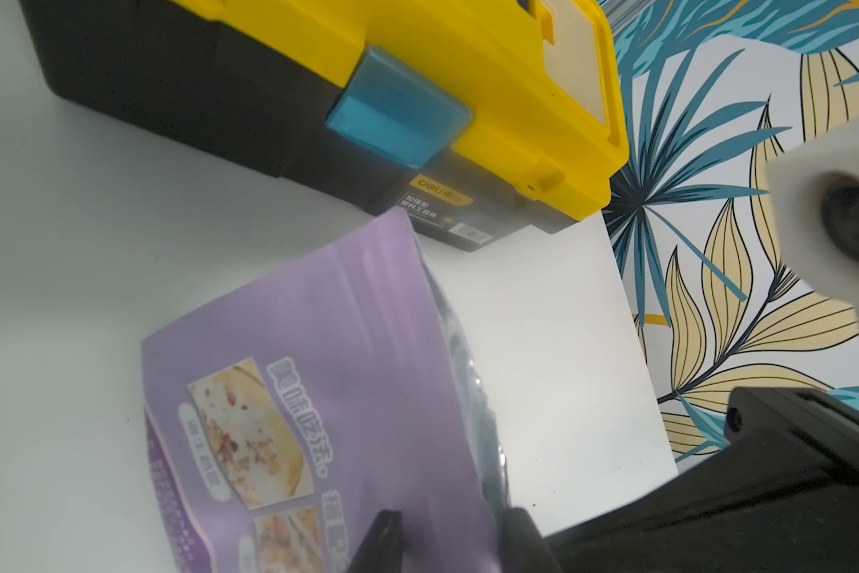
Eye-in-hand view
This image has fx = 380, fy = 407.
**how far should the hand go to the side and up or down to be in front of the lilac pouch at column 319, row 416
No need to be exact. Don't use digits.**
Left by thirty-seven millimetres, then up by thirteen millimetres

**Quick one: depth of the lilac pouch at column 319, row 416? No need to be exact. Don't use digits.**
One hundred nine millimetres

